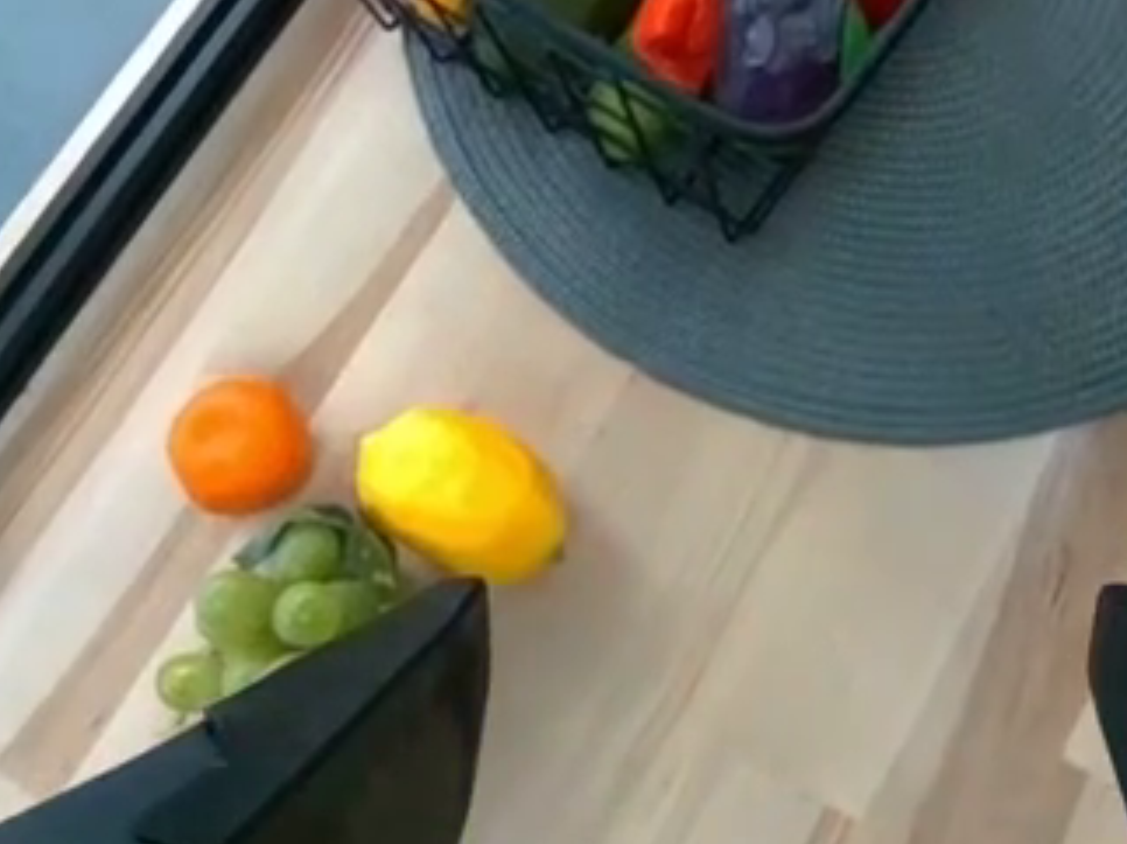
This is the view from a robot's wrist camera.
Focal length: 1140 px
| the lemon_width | 4.7 centimeters |
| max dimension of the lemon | 6.9 centimeters |
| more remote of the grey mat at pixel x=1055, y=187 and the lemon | the grey mat |
